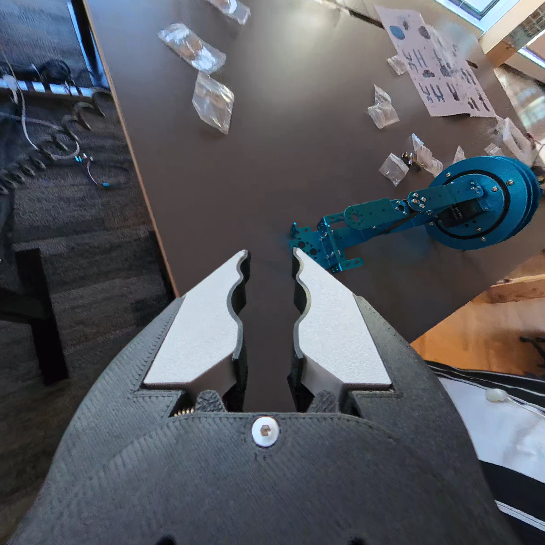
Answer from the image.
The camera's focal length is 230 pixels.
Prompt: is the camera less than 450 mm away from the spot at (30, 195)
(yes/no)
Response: No.

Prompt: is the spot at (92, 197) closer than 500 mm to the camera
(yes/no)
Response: No.

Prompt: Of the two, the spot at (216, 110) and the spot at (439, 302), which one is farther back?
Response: The spot at (439, 302).

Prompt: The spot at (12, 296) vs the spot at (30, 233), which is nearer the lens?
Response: The spot at (12, 296).

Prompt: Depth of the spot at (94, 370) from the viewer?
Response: About 952 mm.

